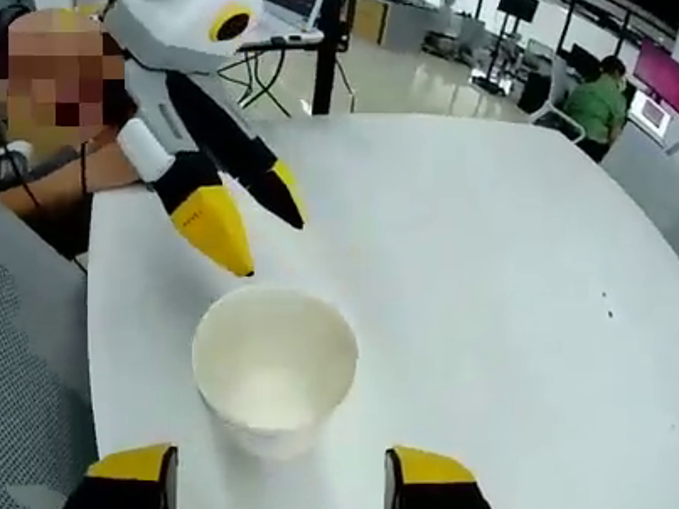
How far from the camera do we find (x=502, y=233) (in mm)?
451

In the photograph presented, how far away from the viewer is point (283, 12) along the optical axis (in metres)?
0.477

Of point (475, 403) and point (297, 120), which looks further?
point (297, 120)

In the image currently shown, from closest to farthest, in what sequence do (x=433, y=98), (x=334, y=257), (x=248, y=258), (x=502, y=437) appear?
(x=248, y=258) < (x=502, y=437) < (x=334, y=257) < (x=433, y=98)

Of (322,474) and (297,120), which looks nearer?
(322,474)

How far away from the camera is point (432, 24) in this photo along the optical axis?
4021 millimetres

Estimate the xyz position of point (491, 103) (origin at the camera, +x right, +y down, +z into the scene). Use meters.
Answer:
(1.665, -1.596, 3.286)

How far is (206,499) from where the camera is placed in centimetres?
18.1

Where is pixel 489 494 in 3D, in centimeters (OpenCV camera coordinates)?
(13.0, 18.4, 21.6)

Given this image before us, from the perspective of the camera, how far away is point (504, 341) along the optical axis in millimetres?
325

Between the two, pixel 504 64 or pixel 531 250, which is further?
pixel 504 64

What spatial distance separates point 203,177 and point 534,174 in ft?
2.190

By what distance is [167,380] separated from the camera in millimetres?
233

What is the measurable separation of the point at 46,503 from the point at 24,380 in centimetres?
10.0

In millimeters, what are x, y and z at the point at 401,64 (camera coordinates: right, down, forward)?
(782, -2142, 3574)

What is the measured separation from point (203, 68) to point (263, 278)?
192 millimetres

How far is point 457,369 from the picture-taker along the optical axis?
29.2 centimetres

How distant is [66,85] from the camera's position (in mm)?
154

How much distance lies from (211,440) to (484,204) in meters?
0.461

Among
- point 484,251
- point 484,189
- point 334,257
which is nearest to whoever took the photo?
point 334,257

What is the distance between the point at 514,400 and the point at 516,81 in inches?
181.70

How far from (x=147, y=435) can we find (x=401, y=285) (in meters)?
0.264

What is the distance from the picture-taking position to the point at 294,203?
9.72 inches
